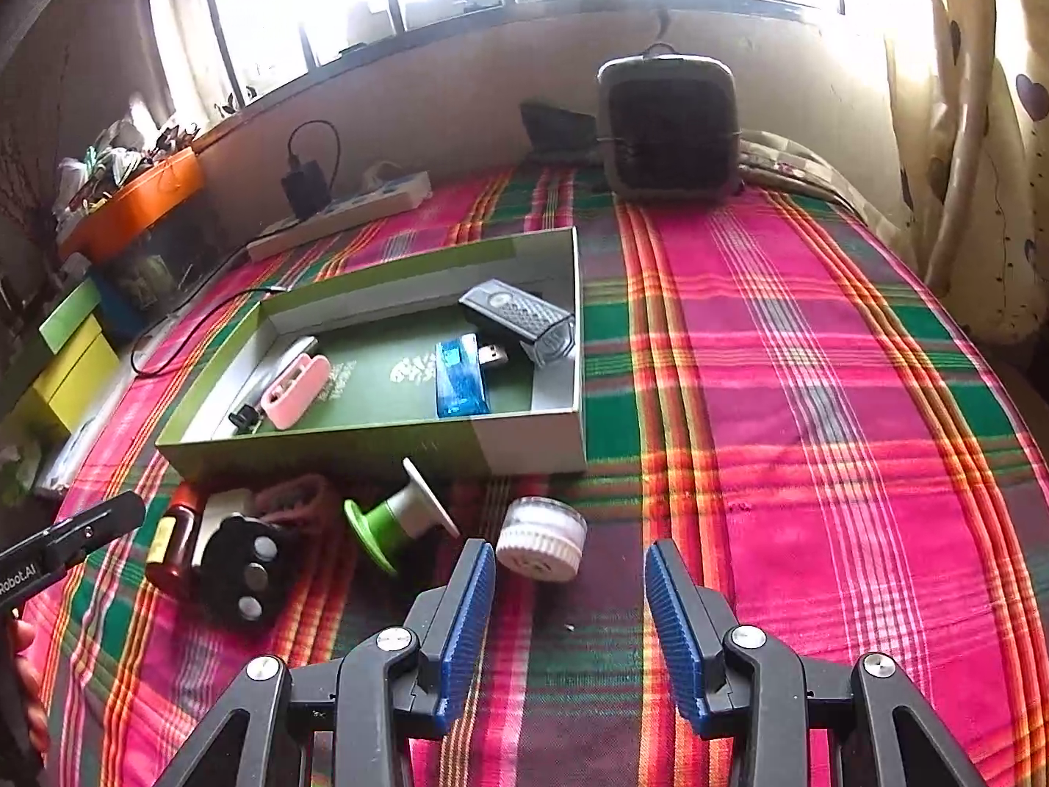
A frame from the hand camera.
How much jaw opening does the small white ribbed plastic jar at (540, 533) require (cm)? Maybe 2.7 cm.
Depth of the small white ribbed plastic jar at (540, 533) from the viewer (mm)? 136 mm.
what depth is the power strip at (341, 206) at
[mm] The depth is 441 mm.
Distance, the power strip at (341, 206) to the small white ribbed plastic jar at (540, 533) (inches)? Roughly 19.9 in.
